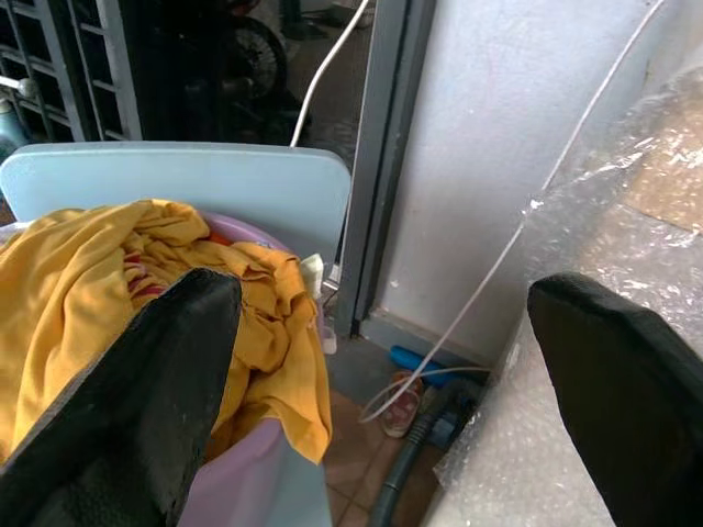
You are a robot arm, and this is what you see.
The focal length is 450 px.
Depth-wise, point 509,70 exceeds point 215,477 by 466mm.
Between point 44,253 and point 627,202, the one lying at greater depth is point 44,253.
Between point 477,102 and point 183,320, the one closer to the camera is point 183,320.
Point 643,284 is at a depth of 221mm.
